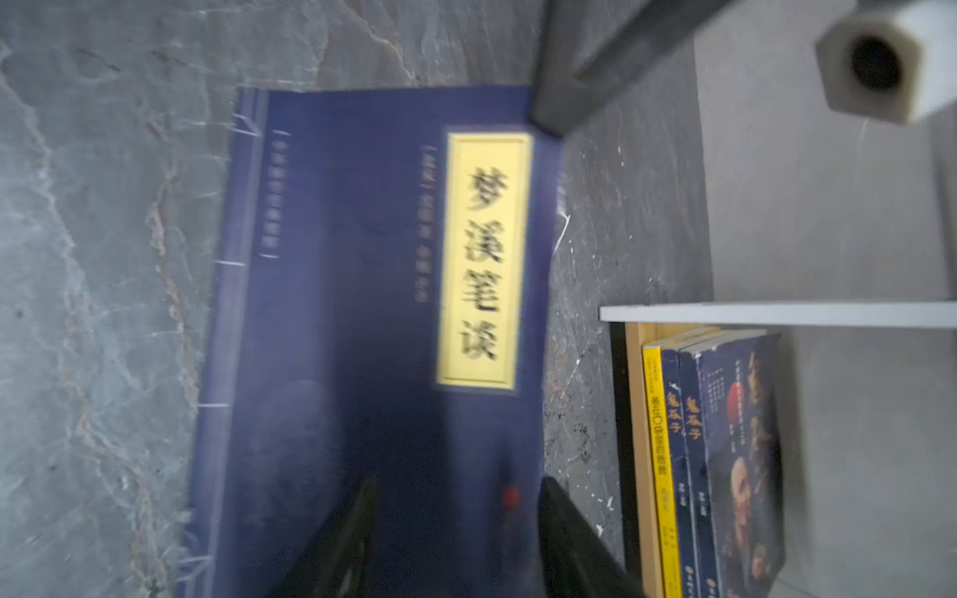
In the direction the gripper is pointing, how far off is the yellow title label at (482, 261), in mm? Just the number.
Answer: 40
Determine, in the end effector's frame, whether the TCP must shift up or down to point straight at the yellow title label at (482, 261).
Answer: up
